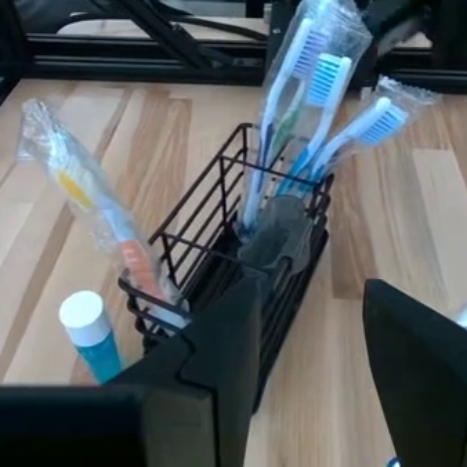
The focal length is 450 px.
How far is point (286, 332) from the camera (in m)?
0.310
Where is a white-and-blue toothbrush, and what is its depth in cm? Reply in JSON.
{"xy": [311, 39], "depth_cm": 22.1}
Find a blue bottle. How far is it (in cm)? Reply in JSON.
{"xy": [83, 314], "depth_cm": 22.6}
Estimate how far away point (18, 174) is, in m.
0.422
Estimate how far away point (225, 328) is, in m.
0.078
